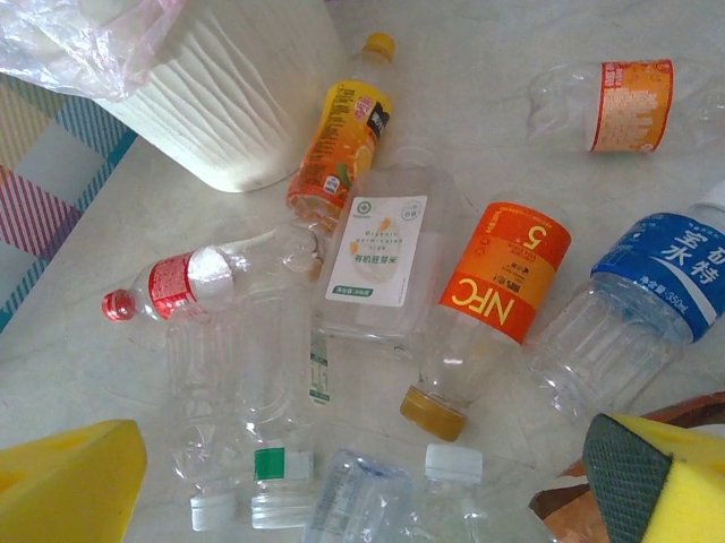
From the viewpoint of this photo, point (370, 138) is 15.2 inches away.
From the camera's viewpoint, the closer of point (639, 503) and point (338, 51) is point (639, 503).
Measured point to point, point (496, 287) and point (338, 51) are 11.6 inches apart.
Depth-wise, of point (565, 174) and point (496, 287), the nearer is point (496, 287).
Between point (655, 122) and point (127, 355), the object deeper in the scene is point (127, 355).
